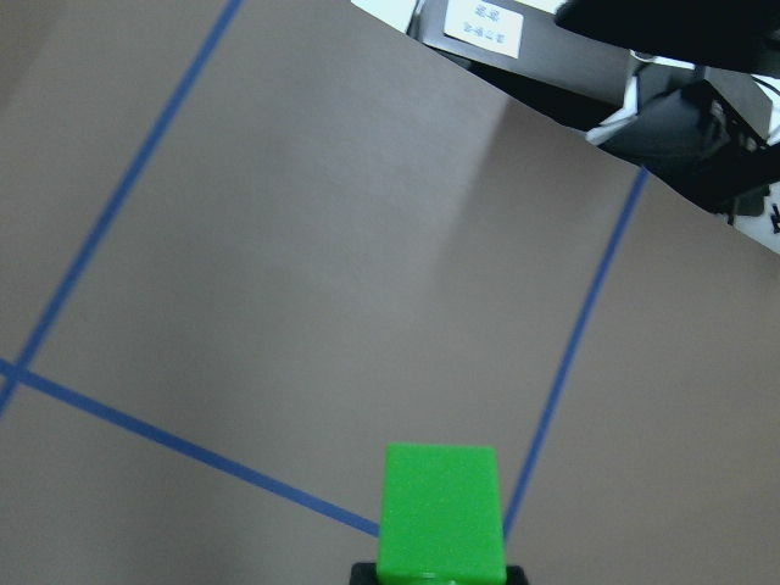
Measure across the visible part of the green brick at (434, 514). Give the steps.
Real span ~ 3.0 cm
Endpoints: (382, 514), (500, 514)
Span in pixels = 500 - 382 = 118 px
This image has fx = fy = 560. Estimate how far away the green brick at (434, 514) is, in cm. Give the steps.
Distance = focal length * real span / span in pixels = 560 * 3.0 / 118 = 14.2 cm
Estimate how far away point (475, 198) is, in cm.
51.2
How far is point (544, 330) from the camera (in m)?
0.512
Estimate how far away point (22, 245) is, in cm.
42.2
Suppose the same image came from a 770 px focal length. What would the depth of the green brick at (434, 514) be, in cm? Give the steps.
Distance = focal length * real span / span in pixels = 770 * 3.0 / 118 = 19.6 cm
